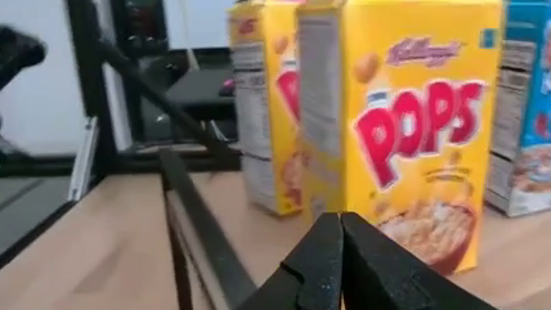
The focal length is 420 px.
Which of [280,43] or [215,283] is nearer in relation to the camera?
[215,283]

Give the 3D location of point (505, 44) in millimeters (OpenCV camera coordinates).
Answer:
(127, -61, 221)

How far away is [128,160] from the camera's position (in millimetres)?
811

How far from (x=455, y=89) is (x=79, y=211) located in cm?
61.0

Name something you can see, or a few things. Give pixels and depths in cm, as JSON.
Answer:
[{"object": "yellow box", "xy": [401, 118], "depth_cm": 15.7}]

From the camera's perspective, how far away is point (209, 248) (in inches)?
6.51

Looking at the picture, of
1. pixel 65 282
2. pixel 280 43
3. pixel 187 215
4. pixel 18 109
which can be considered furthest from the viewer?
pixel 18 109

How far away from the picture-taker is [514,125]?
22.5 centimetres

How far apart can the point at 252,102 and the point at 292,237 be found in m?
0.081

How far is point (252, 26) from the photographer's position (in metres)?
0.230

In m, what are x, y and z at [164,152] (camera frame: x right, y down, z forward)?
(-0.075, -0.002, 0.289)

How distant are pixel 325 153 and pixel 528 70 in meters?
0.130

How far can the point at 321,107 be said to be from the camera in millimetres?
162

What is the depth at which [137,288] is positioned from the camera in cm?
44.4

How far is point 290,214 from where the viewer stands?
25.9cm

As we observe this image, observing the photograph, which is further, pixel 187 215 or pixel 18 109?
pixel 18 109

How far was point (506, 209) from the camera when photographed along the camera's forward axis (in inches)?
9.37

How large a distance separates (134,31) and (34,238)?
3.489 metres
